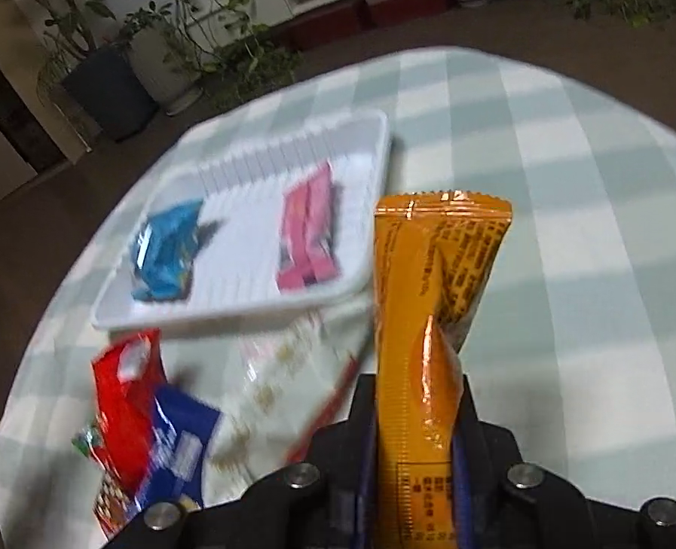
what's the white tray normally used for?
It's used for holding or carrying small items.
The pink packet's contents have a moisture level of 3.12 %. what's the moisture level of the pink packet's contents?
The moisture level is 3.12 %.
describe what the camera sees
A gripper holds an orange packet over a table with a green and white checked cloth, with a white tray holding a blue and a pink packet, more colorful packets beside it, and potted plants behind.
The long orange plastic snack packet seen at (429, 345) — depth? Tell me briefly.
Close to 99 mm.
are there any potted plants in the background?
Yes, there are potted plants on the floor behind the table.
